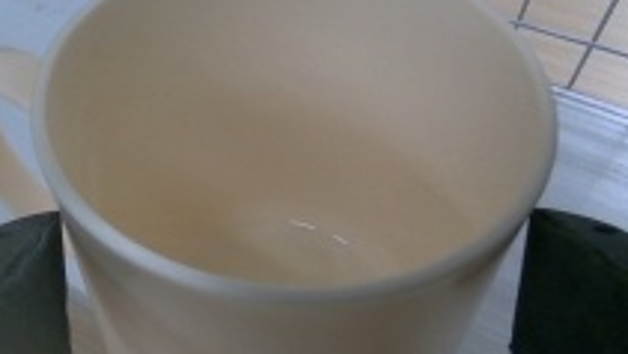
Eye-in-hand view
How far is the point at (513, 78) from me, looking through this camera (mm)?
Somewhere near 96 mm.
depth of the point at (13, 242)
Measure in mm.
Approximately 79 mm.
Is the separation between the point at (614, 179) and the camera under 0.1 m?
no
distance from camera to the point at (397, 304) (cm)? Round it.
7 cm.
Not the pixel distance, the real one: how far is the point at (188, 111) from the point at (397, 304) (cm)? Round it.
Somewhere around 8 cm.
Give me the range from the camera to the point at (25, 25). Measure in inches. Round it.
The depth is 10 in.
